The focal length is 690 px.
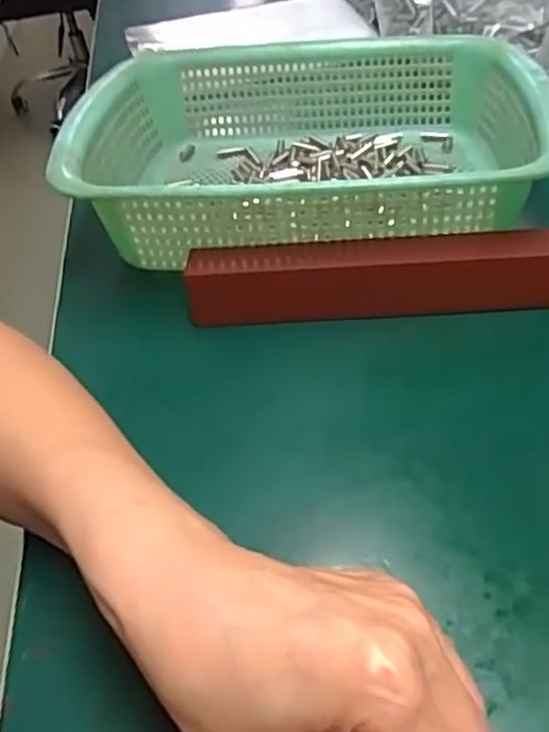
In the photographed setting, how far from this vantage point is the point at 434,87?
50.9 cm

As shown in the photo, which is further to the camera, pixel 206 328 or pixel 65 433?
pixel 206 328

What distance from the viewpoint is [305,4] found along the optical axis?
0.75 m

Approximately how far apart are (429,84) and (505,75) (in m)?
0.07

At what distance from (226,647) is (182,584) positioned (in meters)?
0.02

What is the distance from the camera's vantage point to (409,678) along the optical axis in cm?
18.4

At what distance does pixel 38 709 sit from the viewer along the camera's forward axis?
10.33 inches

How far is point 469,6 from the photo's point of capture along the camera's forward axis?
0.54 metres

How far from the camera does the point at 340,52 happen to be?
0.51m

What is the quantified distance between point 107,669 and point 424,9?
24.39 inches

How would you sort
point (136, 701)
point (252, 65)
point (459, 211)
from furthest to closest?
1. point (252, 65)
2. point (459, 211)
3. point (136, 701)

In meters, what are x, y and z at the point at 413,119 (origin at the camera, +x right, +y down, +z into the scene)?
(0.113, -0.200, 0.531)

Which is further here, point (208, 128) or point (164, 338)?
point (208, 128)

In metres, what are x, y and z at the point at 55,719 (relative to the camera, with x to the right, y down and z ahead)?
(-0.074, 0.120, 0.259)

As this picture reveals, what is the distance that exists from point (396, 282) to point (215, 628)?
0.23 meters

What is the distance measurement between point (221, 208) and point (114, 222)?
6.5 cm

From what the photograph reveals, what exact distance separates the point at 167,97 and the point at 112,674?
394 mm

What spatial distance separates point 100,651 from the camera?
270mm

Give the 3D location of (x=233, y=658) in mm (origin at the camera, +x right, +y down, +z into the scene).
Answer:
(-10, 78, 196)

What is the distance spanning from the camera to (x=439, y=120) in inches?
20.81

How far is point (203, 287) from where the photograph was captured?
0.39 metres

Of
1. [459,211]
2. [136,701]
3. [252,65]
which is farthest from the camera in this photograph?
[252,65]
